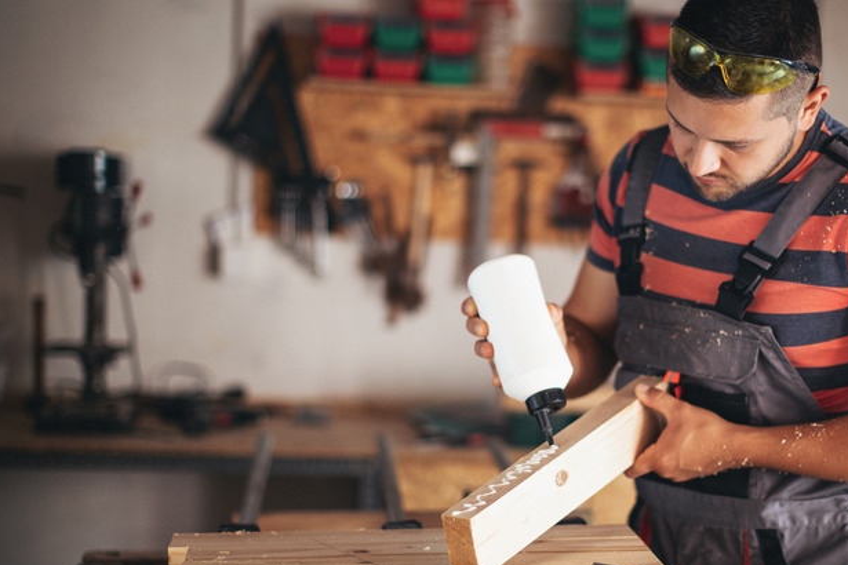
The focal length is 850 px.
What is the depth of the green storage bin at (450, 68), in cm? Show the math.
Edges: (424, 69), (477, 70)
True size ≈ 21.8 cm
Size in pixels = sqrt((477 - 424)^2 + (70 - 69)^2) = 53 px
Distance from the camera = focal length * true size / size in pixels = 850 * 21.8 / 53 = 349.6 cm
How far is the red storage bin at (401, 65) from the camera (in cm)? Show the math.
Edges: (372, 66), (423, 69)
True size ≈ 20.5 cm
Size in pixels = sqrt((423 - 372)^2 + (69 - 66)^2) = 51 px
Distance from the camera = focal length * true size / size in pixels = 850 * 20.5 / 51 = 341.7 cm
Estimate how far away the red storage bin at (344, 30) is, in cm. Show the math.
Edges: (317, 29), (371, 32)
True size ≈ 21.6 cm
Size in pixels = sqrt((371 - 317)^2 + (32 - 29)^2) = 54 px
Distance from the camera = focal length * true size / size in pixels = 850 * 21.6 / 54 = 340.0 cm
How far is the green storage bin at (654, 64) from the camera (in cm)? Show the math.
Edges: (652, 49), (652, 83)
True size ≈ 13.6 cm
Size in pixels = 83 - 49 = 34 px
Distance from the camera = focal length * true size / size in pixels = 850 * 13.6 / 34 = 340.0 cm
